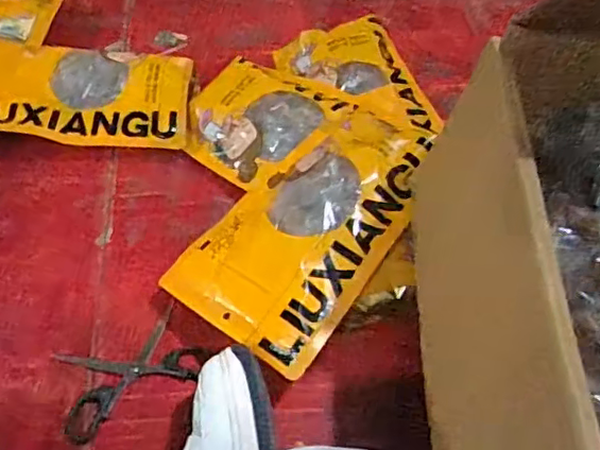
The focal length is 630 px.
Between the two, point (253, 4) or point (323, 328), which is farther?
point (253, 4)

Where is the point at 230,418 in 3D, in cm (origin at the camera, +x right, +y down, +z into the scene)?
(-5.1, 14.3, 46.2)

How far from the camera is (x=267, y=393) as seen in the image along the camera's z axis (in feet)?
1.795

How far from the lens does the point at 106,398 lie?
1.830 feet

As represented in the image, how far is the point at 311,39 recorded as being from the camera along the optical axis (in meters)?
0.752

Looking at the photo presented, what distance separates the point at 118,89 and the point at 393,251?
376 millimetres

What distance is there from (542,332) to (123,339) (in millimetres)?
402

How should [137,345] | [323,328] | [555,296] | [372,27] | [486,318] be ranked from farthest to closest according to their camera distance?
1. [372,27]
2. [137,345]
3. [323,328]
4. [486,318]
5. [555,296]

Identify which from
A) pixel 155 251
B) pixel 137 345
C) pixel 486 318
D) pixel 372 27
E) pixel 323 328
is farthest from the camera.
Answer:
pixel 372 27

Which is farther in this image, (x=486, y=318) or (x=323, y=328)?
(x=323, y=328)

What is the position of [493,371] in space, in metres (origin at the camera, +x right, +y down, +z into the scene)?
(0.119, 0.090, 0.383)

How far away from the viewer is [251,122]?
0.689 meters

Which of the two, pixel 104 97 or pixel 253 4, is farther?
pixel 253 4

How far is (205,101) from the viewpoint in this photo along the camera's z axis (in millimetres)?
709

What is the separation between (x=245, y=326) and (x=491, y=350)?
0.737 ft

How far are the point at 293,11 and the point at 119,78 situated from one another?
0.966 feet

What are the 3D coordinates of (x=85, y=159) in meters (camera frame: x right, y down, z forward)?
(-0.246, -0.075, 0.729)

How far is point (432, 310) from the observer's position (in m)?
0.475

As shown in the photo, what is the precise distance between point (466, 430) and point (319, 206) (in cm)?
24.6

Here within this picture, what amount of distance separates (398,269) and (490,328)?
18.0 centimetres

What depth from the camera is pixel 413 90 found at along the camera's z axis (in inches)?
29.12

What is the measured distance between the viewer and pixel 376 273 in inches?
22.36

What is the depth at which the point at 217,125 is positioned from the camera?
0.700 meters
